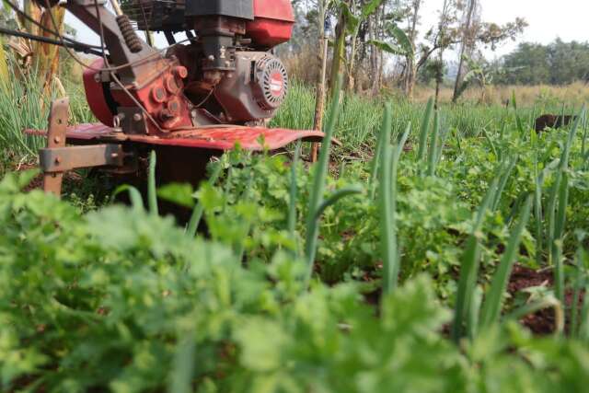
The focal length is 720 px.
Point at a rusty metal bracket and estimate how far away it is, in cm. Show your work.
Location: (71, 154)
Opposite edges: (47, 143), (122, 166)
Span in pixels = √((122 − 47)² + (166 − 143)²) = 78 px
Actual span ≈ 18.9 cm
Depth = focal length × actual span / span in pixels = 720 × 18.9 / 78 = 174.5 cm
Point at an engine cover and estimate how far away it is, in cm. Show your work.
Location: (253, 87)
Opposite edges: (225, 120), (278, 58)
Span in pixels = √((278 − 225)² + (120 − 58)²) = 82 px
Actual span ≈ 25.0 cm
Depth = focal length × actual span / span in pixels = 720 × 25.0 / 82 = 219.5 cm
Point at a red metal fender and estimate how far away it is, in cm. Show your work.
Location: (199, 137)
Opposite edges: (25, 132), (337, 143)
Span in pixels = √((337 − 25)² + (143 − 132)²) = 312 px
Actual span ≈ 82.6 cm
Depth = focal length × actual span / span in pixels = 720 × 82.6 / 312 = 190.6 cm
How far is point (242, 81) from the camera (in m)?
2.202
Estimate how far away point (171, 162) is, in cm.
193.1
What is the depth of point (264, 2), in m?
2.221
